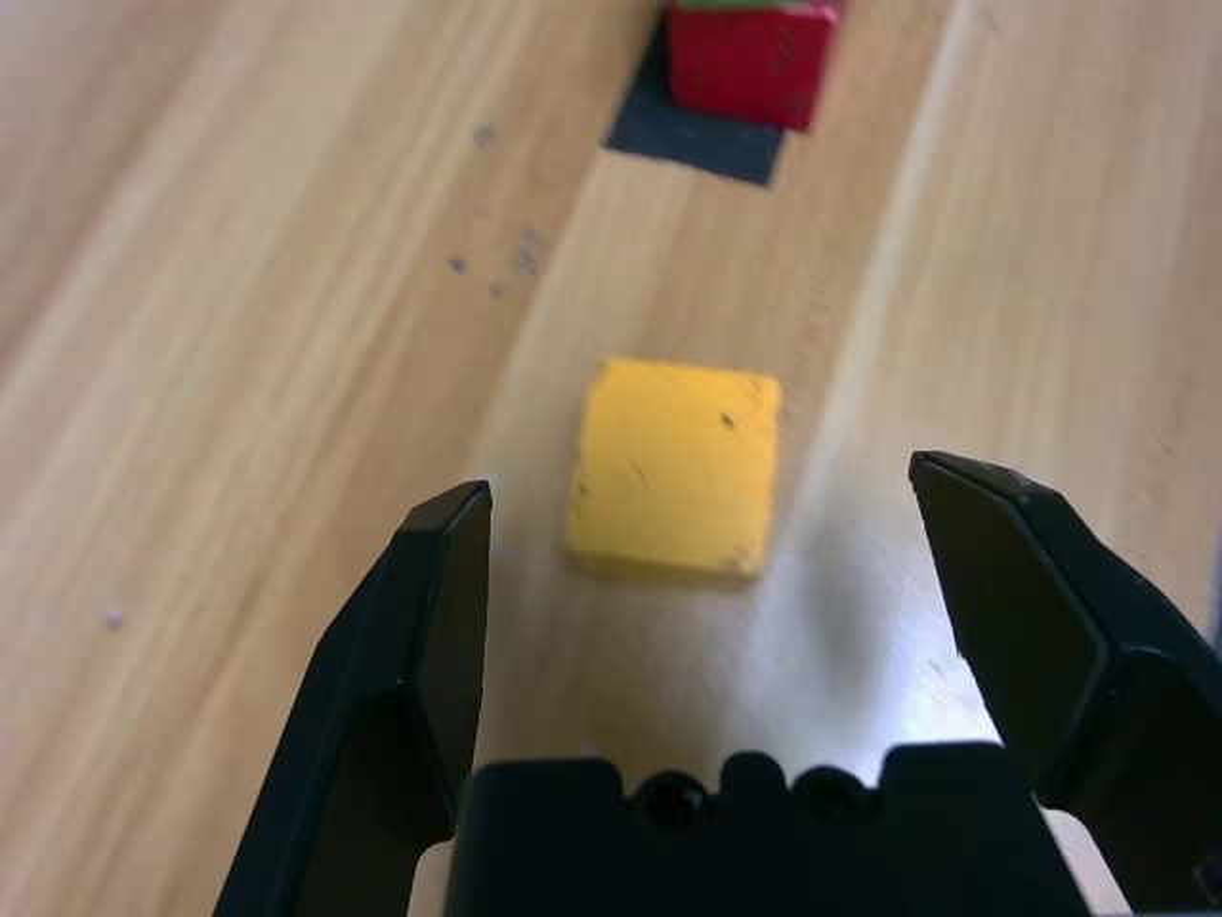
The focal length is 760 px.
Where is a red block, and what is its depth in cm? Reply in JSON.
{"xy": [749, 63], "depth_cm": 19.8}
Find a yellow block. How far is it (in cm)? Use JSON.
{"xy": [678, 469], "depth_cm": 17.1}
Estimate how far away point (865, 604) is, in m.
0.176
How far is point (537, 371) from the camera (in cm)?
20.3
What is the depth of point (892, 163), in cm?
20.9
